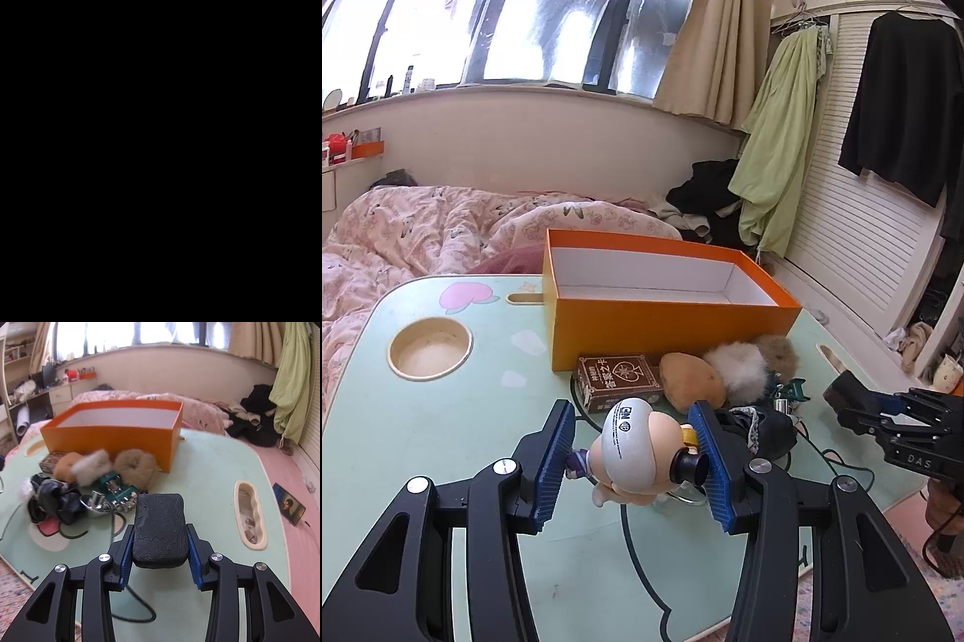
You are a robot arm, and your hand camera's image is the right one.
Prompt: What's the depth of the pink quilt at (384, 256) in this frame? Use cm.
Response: Maybe 59.6 cm.

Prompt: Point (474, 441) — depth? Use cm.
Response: The camera is 15.8 cm from point (474, 441).

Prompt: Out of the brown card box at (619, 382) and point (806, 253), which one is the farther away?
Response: It's point (806, 253).

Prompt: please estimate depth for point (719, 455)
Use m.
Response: Somewhere near 0.080 m.

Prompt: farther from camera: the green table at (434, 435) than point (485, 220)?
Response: No

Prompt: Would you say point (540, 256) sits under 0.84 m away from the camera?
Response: Yes

